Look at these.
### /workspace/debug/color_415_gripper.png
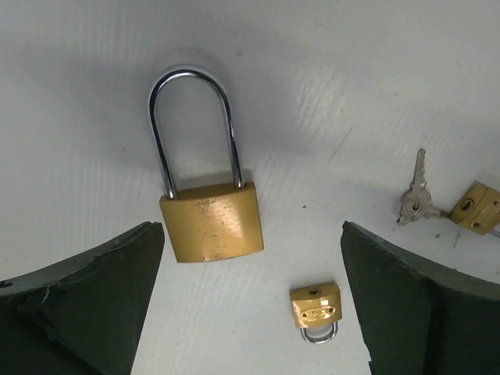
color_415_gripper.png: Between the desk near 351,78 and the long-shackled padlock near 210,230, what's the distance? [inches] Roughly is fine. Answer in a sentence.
The distance separating the desk near 351,78 and the long-shackled padlock near 210,230 is roughly 5 inches.

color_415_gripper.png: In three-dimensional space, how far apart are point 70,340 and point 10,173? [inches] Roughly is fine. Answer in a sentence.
A string stretched from point 70,340 to point 10,173 would measure 6 inches.

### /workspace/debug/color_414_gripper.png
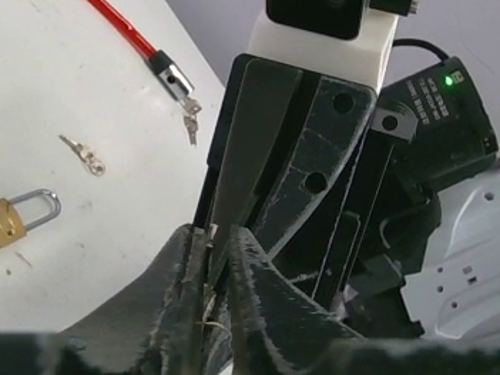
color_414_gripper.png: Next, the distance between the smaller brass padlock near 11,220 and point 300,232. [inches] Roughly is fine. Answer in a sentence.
Point 300,232 lies at a distance from the smaller brass padlock near 11,220 of about 9 inches.

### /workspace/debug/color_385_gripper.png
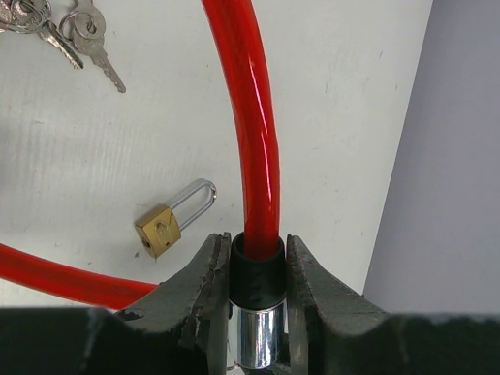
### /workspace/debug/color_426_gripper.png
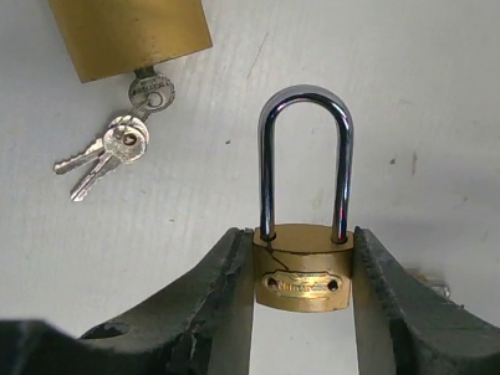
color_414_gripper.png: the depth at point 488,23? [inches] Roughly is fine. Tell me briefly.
Point 488,23 lies at roughly 28 inches from the camera.

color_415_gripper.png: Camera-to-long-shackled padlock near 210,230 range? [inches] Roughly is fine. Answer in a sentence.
The camera depth at the long-shackled padlock near 210,230 is 7 inches.

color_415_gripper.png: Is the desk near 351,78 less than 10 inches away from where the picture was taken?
yes

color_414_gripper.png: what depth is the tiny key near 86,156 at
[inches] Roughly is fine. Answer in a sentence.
From where the picture was taken, the tiny key near 86,156 is about 18 inches away.

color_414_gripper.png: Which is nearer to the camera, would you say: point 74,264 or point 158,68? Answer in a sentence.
Between point 74,264 and point 158,68, the lens is nearest to point 74,264.

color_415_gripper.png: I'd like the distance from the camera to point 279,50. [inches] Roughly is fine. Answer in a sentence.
The estimated depth of point 279,50 from the camera is 6 inches.

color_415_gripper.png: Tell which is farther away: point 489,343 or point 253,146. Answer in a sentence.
Between point 489,343 and point 253,146, the one lying at greater depth is point 253,146.

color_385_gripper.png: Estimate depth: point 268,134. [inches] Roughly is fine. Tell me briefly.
The z-distance from the camera to point 268,134 is 4 inches.

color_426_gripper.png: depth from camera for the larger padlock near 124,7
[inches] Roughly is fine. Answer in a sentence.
The estimated depth of the larger padlock near 124,7 from the camera is 8 inches.

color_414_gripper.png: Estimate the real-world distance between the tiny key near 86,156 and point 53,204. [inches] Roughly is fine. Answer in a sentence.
A straight line from the tiny key near 86,156 to point 53,204 would be 3 inches long.

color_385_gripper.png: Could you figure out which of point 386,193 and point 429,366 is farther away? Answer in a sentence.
Of point 386,193 and point 429,366, the more distant from the viewpoint is point 386,193.

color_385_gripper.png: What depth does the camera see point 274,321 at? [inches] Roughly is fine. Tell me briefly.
From the lens, point 274,321 is about 5 inches away.

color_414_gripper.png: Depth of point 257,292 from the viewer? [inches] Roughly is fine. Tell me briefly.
The camera is separated from point 257,292 by 4 inches.

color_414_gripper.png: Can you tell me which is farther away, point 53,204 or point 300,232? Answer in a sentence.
Comparing point 53,204 with point 300,232, the object at greater depth is point 53,204.

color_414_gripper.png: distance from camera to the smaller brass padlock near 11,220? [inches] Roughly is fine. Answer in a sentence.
The smaller brass padlock near 11,220 is at a depth of 14 inches.

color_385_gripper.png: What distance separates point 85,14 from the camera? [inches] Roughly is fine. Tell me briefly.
Point 85,14 sits 8 inches from the camera.

